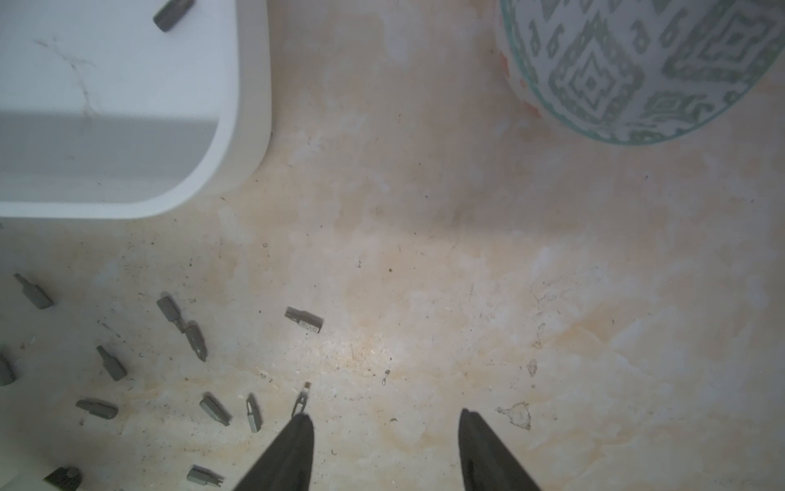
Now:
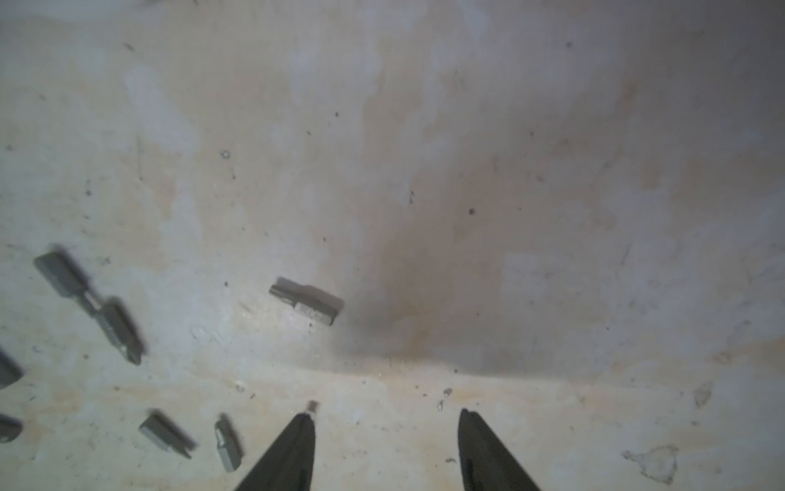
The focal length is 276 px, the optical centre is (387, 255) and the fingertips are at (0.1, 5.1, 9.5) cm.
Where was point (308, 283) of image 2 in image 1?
[304, 309]
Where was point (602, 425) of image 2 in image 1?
[480, 390]
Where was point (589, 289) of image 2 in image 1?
[456, 308]
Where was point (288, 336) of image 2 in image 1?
[294, 341]
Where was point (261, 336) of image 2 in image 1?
[278, 342]
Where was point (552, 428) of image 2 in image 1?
[451, 393]
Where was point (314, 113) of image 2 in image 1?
[310, 226]
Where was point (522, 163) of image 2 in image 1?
[412, 247]
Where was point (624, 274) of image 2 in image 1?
[473, 300]
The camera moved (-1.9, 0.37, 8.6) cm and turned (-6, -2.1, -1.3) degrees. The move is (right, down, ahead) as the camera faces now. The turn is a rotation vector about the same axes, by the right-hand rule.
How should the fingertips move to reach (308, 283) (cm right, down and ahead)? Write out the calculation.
In image 1: (304, 309)
Lens distortion: small
With the camera's turn undone = (304, 309) rotated by (6, 2.1, 1.3) degrees = (315, 277)
Shift in x = 315 - 308 = 7 px, too small to triangulate
Depth ≈ 9.8 cm
Right of the camera = (x - centre x) · depth / focal length = (308 - 387) · 9.8 / 276 = -2.8 cm
Down from the camera = (y - centre y) · depth / focal length = (283 - 255) · 9.8 / 276 = 1.0 cm
From the fingertips = (right, down, depth) - fingertips = (-2.8, 1.0, 9.8) - (0.1, 5.1, 9.5) = (-2.9, -4.1, 0.3) cm
Between the fingers? no
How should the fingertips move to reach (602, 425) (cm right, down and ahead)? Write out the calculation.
In image 1: (480, 390)
Lens distortion: small
With the camera's turn undone = (480, 390) rotated by (6, 2.1, 1.3) degrees = (484, 359)
Shift in x = 484 - 602 = -118 px
Pixels from centre = 484 - 387 = 97 px
Depth = (focal length · move right - pixels from centre · move ahead) / shift = (276 · (-1.9) - 97 · 8.6) / (-118) = (-524.4 - 834.2) / (-118) = -1358.6 / (-118) = 11.5 cm
Right of the camera ≈ 9.0 cm
Down from the camera ≈ 6.6 cm
From the fingertips = (right, down, depth) - fingertips = (9.0, 6.6, 11.5) - (0.1, 5.1, 9.5) = (8.9, 1.5, 2.0) cm
Between the fingers? no
